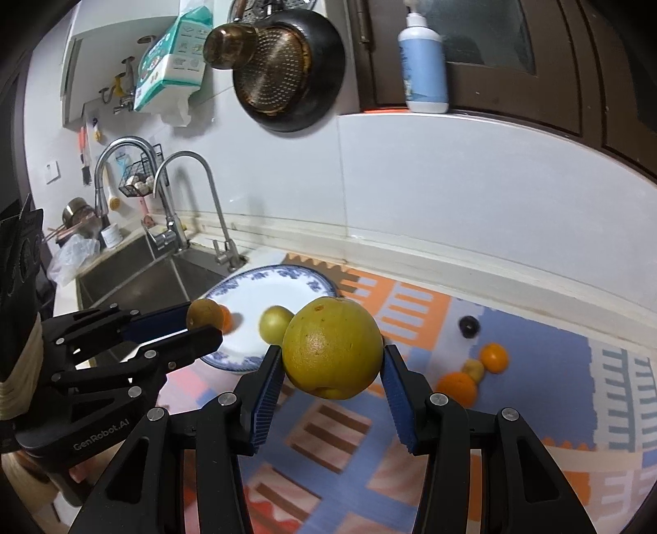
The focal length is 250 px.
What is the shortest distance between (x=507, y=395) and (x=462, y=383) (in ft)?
0.24

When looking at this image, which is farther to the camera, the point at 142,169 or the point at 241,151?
the point at 142,169

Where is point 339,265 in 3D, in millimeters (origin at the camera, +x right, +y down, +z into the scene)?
(11, -28, 418)

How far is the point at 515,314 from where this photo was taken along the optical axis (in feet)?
0.95

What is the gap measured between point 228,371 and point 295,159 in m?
0.35

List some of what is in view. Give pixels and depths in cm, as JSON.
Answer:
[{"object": "small yellowish fruit", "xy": [474, 368], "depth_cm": 21.3}, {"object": "large yellow fruit", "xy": [333, 349], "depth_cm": 10.0}, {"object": "dark round fruit", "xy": [469, 325], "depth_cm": 26.5}, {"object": "patterned mat", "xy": [534, 369], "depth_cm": 21.3}]

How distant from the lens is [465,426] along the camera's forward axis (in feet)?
0.20

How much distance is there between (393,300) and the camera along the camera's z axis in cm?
34.3

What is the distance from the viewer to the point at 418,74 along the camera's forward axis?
228 millimetres

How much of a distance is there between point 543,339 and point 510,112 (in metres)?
0.32

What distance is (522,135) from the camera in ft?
0.65

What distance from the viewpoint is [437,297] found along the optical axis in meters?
0.33

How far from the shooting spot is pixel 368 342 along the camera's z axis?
107mm

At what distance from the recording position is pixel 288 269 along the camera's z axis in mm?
419

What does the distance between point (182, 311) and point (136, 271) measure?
629 mm

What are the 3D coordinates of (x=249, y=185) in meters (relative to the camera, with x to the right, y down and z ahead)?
(-0.176, -0.206, 0.489)

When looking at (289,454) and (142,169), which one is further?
(142,169)

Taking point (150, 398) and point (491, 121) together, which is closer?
point (150, 398)
